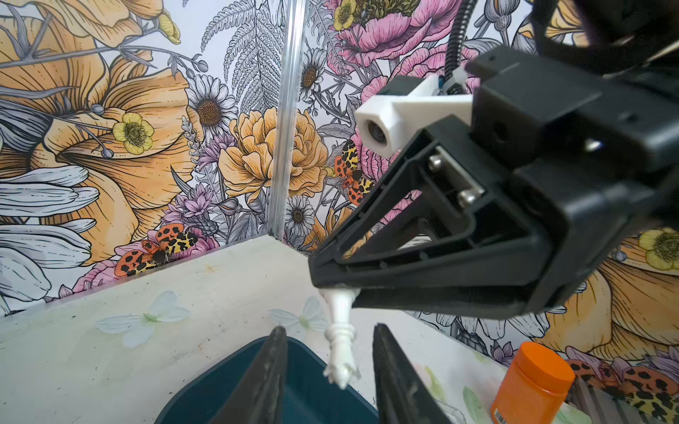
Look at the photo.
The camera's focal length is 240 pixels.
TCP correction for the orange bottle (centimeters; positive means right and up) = [+24.0, -20.4]
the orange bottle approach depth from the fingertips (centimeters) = 9.6
